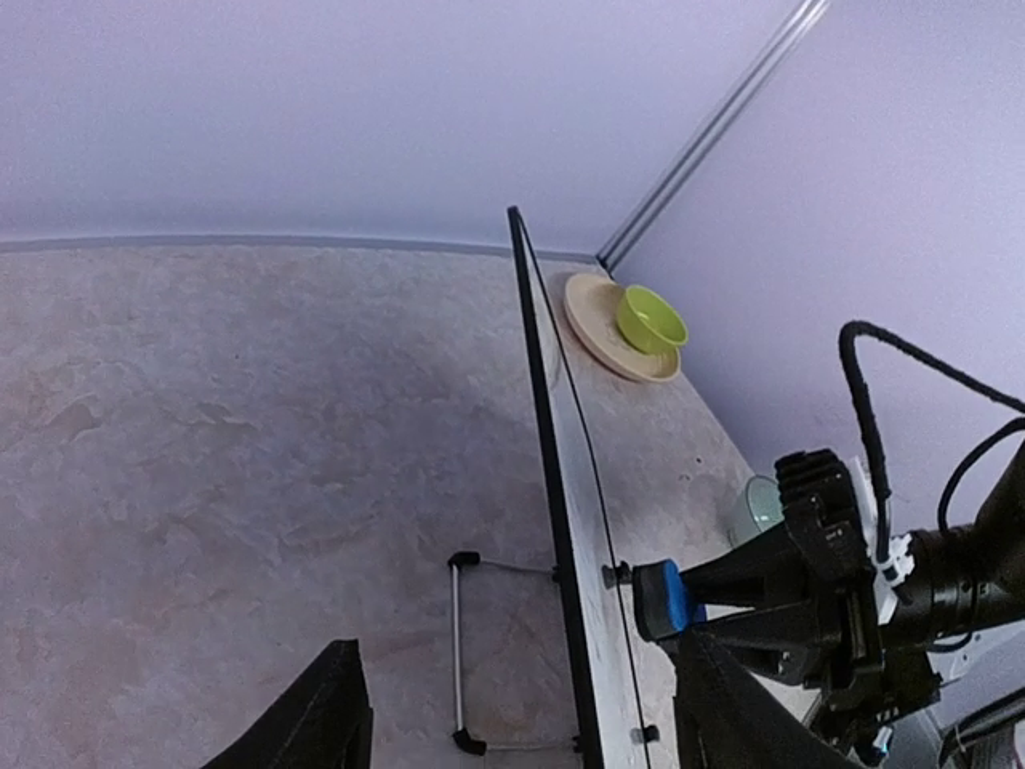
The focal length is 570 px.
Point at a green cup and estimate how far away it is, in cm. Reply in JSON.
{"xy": [649, 324], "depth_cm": 82.2}
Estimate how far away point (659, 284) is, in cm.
94.8
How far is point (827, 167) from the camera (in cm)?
70.4
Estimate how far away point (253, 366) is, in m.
0.441
